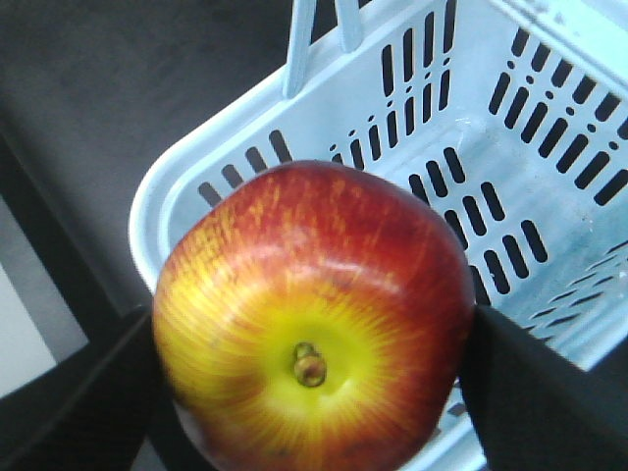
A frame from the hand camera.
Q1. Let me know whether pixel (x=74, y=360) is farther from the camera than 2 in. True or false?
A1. true

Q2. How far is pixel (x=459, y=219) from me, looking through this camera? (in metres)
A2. 0.382 m

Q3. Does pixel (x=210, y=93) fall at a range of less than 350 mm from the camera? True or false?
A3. false

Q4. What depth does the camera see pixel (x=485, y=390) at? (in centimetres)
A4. 10.9 cm

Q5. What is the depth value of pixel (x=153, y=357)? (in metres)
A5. 0.112 m

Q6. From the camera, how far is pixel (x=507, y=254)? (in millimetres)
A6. 372 mm

